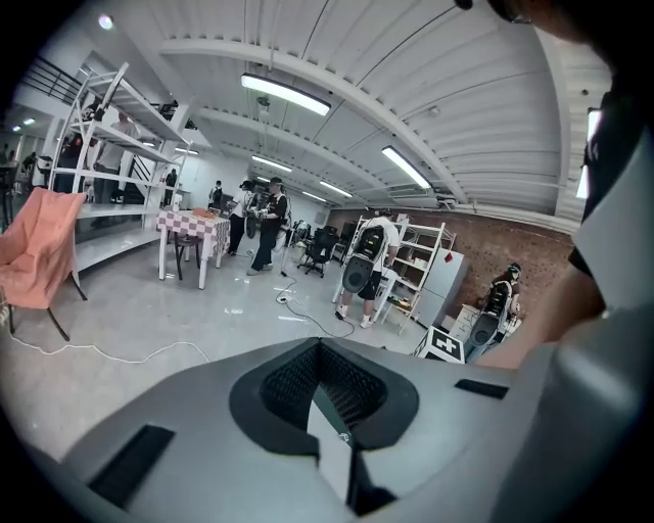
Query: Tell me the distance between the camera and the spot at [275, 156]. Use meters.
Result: 4.31
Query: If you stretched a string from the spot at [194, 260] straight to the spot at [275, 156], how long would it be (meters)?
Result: 4.13
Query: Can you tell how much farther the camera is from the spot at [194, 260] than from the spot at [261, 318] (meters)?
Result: 0.55
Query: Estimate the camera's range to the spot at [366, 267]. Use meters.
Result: 1.84
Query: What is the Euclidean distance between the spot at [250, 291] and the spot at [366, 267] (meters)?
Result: 1.52
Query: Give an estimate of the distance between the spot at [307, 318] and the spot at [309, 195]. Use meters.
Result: 4.35
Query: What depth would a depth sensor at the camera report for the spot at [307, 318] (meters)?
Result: 1.78
